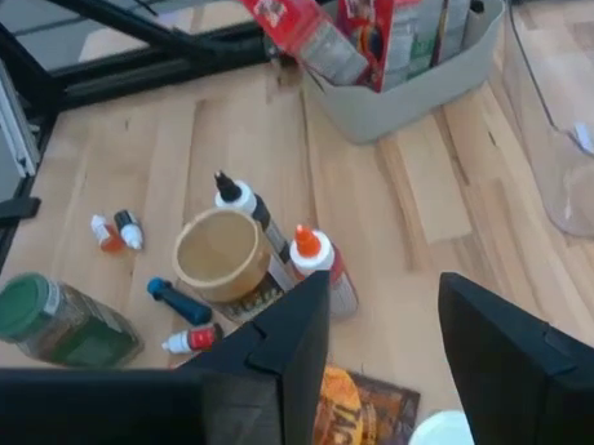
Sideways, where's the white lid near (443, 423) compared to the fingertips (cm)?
right 3.2
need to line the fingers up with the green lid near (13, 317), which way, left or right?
left
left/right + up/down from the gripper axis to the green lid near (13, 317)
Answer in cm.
left 22.9; down 10.0
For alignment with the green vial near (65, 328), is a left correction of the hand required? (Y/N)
Y
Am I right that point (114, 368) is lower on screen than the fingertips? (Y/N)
Y
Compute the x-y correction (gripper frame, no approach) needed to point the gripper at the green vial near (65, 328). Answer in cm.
left 20.8; down 11.7
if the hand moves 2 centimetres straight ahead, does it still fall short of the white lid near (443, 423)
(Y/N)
Y
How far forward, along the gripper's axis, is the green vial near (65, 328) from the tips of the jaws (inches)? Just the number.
5.7
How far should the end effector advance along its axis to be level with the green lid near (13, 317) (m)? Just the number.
0.130
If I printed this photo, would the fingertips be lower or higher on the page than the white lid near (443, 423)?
higher
